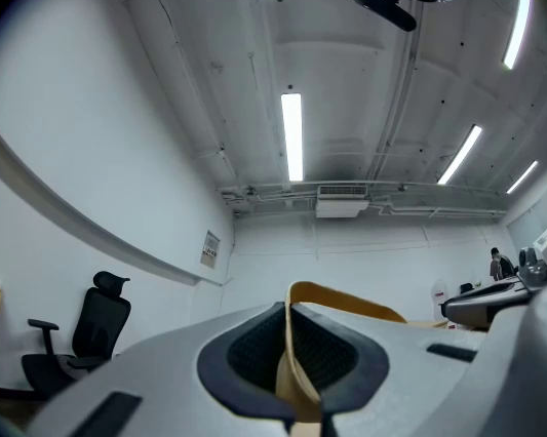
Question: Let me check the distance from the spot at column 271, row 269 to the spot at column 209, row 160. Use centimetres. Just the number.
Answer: 224

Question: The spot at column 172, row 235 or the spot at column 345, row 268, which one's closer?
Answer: spot at column 172, row 235

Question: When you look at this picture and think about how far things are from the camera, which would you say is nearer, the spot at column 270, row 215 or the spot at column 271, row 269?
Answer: spot at column 271, row 269

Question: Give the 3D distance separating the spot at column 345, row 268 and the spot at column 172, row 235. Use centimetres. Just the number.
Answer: 286

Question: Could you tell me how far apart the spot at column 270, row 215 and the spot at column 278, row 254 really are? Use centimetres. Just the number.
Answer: 97

